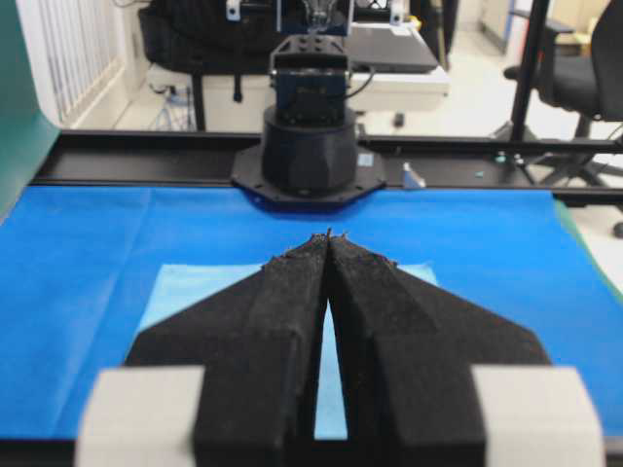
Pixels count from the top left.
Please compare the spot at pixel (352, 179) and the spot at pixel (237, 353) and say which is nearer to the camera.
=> spot at pixel (237, 353)
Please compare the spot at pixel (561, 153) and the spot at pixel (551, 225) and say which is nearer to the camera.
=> spot at pixel (551, 225)
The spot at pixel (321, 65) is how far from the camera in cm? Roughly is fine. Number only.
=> 71
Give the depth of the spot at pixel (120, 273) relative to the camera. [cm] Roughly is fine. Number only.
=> 66
